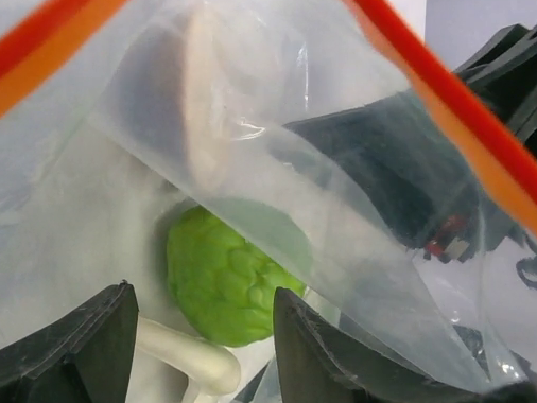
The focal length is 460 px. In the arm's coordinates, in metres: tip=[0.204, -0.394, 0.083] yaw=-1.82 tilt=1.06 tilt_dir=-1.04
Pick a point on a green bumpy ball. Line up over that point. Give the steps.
Green bumpy ball: pixel (225, 278)
Spot straight below the gripper: (72, 258)
Offset right in the picture ≈ 0.053 m
Offset up in the picture ≈ -0.014 m
Picture right, in the arm's axes = (cos(yaw), sin(yaw)) = (cos(-1.82), sin(-1.82)) = (-0.247, -0.969)
Picture up, in the arm's axes = (-sin(yaw), cos(yaw)) = (0.969, -0.247)
Move = offset right × picture right + offset up × picture up = 0.053 × (-0.247, -0.969) + (-0.014) × (0.969, -0.247) = (-0.027, -0.048) m
Goal = tip + move = (0.204, -0.394) + (-0.027, -0.048) = (0.177, -0.442) m
Length of the move = √((-0.027)² + (-0.048)²) = 0.055 m
Already lined up (within 0.02 m)? 0.055 ≥ 0.02, so no
